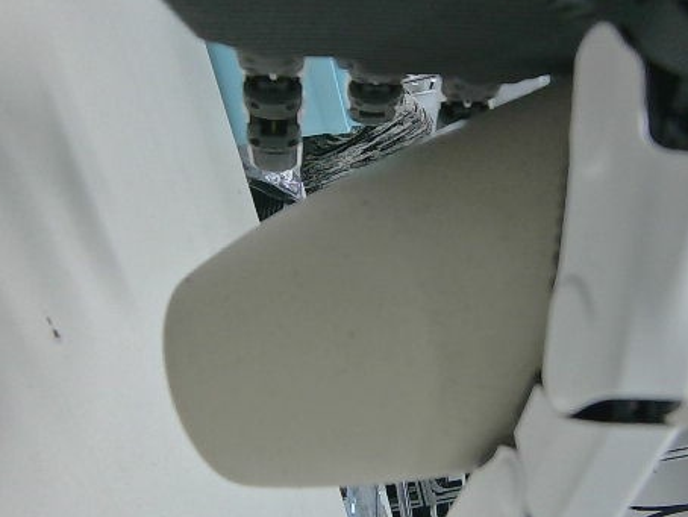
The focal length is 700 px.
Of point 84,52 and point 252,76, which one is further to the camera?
point 84,52

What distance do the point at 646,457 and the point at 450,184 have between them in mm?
49

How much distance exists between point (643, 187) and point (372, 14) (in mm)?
38

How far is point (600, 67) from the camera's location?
0.076m

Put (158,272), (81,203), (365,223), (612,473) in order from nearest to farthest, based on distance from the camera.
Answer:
(612,473)
(365,223)
(81,203)
(158,272)

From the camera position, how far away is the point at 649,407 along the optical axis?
0.281 ft

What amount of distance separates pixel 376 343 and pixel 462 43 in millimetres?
47

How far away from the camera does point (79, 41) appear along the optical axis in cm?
32.1

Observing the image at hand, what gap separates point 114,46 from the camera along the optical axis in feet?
1.172

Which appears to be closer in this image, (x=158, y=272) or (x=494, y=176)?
(x=494, y=176)

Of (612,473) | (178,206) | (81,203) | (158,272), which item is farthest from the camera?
(178,206)

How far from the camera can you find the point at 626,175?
7.5 centimetres

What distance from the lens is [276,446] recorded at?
12.3cm

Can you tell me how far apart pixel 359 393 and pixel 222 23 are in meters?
0.059

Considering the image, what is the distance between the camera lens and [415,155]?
4.66 inches

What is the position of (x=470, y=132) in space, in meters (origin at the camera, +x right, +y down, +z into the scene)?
(0.021, -0.021, 0.116)

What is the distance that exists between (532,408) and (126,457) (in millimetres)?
232

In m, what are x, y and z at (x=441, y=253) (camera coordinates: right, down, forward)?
(0.015, -0.001, 0.107)

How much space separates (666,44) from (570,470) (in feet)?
0.182

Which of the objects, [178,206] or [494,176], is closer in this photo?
[494,176]

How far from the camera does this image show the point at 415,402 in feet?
0.360

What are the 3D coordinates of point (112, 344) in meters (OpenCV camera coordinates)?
(-0.095, 0.036, 0.298)

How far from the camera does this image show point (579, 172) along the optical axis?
8.1cm
